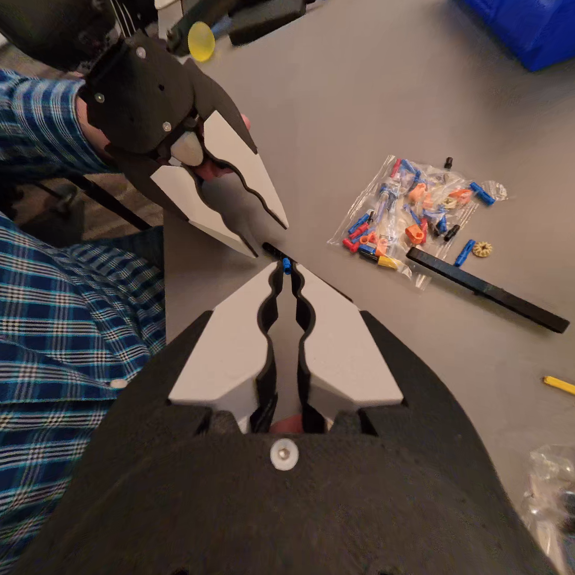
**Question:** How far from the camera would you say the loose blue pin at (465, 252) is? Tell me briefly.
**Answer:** About 7.3 inches from the camera.

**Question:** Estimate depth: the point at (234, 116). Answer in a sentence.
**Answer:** It's about 7.1 inches away.

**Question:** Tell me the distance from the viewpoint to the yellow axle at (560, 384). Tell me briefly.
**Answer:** Around 5.7 inches.

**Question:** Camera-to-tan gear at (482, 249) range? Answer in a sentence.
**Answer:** I'd estimate 7.4 inches.

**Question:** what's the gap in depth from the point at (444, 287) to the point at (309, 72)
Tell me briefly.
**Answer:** Something like 5.4 inches.

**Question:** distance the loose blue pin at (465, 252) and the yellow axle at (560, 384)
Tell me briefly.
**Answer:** Roughly 3.9 inches.

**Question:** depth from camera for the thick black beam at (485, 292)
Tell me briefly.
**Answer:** Depth: 6.5 inches.

